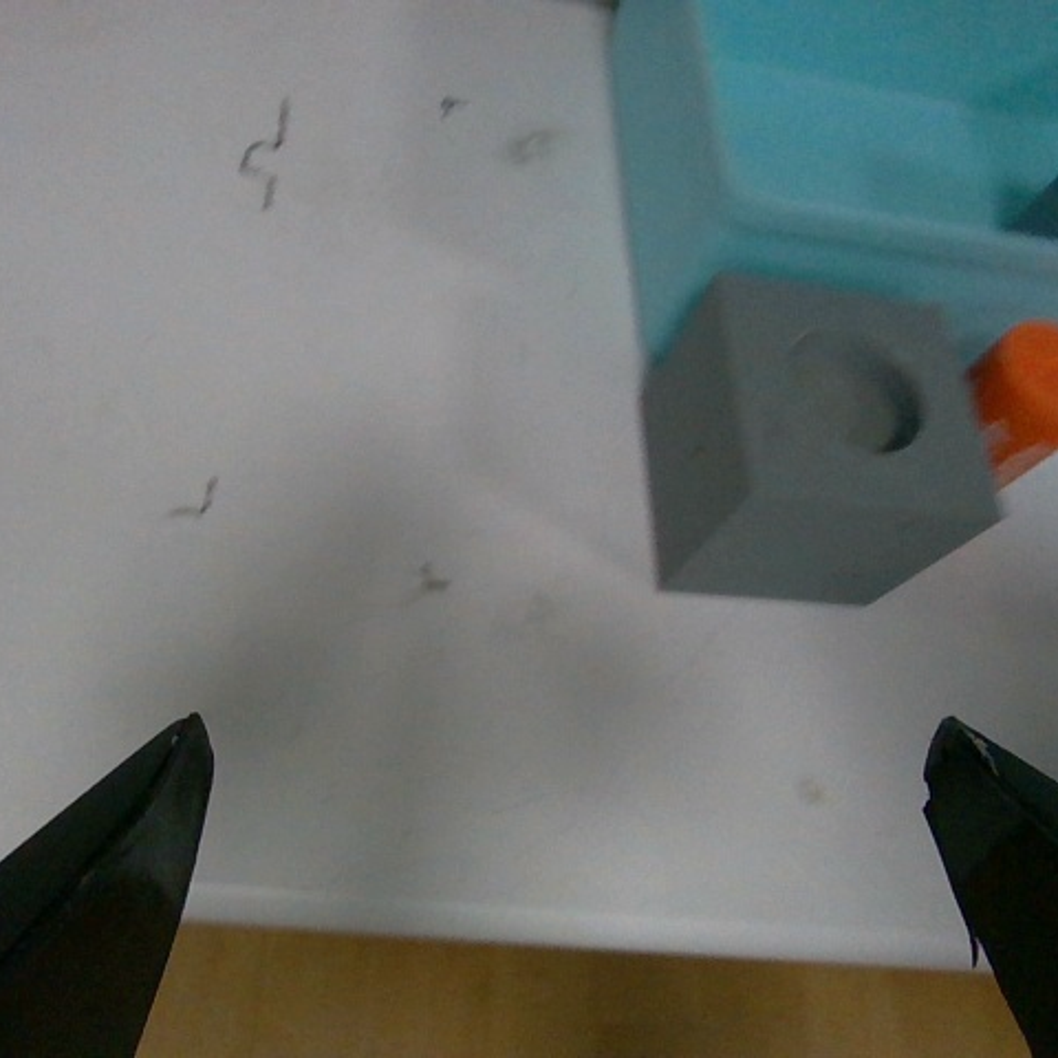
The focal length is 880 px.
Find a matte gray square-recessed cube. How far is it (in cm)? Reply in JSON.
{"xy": [816, 457], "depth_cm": 27.9}
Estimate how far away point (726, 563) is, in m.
0.31
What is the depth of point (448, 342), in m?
0.38
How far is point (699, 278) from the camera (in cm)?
33.2
